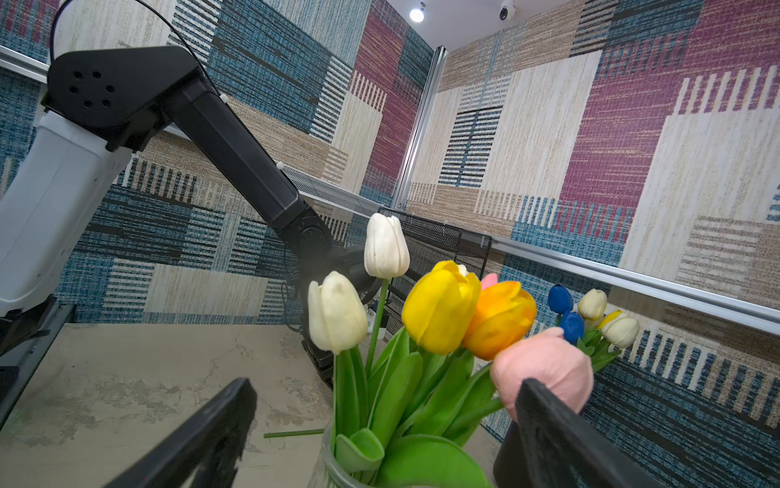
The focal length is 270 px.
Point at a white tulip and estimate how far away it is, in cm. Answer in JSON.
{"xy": [337, 312], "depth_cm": 15.6}
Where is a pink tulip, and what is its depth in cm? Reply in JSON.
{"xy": [542, 358], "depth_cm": 12.4}
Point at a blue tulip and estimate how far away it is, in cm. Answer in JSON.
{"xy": [559, 299], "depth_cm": 43.2}
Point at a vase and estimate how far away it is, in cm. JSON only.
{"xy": [331, 470], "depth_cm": 16.5}
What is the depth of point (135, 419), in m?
0.373
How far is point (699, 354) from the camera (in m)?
0.427
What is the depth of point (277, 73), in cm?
69.3
